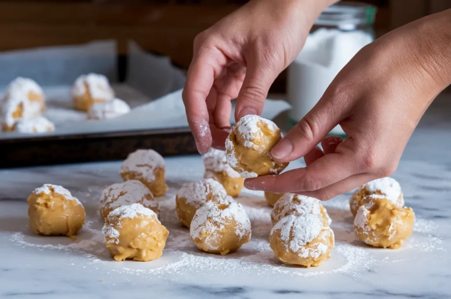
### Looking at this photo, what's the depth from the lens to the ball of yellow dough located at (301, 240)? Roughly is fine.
523 mm

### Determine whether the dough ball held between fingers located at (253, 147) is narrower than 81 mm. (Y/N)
Y

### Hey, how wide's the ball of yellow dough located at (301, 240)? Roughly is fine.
39 mm

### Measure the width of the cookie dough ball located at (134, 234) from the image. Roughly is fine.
39 mm

